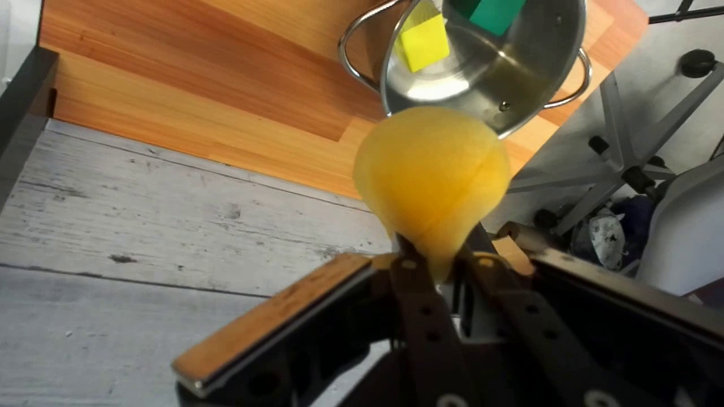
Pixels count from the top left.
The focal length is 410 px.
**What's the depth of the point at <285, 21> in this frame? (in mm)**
Maybe 274 mm.

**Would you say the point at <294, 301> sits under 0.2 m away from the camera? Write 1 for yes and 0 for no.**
1

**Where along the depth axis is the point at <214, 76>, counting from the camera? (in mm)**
Approximately 287 mm.

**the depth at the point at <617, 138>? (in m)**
The camera is 1.168 m from the point at <617, 138>.

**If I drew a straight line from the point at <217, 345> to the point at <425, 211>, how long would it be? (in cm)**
Somewhere around 7.8 cm.

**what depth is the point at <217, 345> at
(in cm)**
It's roughly 8.9 cm from the lens.

